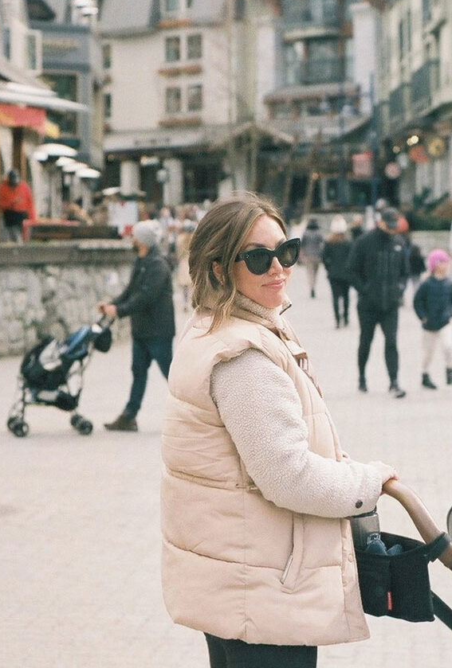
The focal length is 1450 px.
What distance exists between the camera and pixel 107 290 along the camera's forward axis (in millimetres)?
21809

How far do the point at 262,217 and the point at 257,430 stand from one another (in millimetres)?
470

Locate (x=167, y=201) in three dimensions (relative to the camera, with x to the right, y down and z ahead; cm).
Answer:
(-303, -691, 7519)

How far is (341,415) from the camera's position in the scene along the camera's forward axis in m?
12.3

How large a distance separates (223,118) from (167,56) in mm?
5382

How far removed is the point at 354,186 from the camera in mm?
68673

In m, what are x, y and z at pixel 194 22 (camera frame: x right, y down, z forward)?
(-1.67, -16.16, 74.48)

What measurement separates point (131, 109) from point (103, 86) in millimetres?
4003

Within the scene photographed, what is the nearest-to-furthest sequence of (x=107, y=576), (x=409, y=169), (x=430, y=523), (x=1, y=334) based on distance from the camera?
1. (x=430, y=523)
2. (x=107, y=576)
3. (x=1, y=334)
4. (x=409, y=169)

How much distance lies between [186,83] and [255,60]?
4337 mm

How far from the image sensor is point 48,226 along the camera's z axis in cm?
2380

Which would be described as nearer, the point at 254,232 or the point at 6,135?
the point at 254,232

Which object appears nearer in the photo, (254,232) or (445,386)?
(254,232)

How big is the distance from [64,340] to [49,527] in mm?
4257

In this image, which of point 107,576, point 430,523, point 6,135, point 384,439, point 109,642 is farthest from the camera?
point 6,135

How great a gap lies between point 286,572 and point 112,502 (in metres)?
5.72

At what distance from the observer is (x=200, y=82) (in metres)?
75.8

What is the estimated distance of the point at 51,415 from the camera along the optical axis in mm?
13036

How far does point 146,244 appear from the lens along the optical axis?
38.0 ft

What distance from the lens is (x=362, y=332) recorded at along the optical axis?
1416 cm

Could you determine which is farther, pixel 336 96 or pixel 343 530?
pixel 336 96

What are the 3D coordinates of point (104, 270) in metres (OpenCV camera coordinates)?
(-1.81, -0.95, 21.71)

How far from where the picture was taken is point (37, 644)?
5587 mm
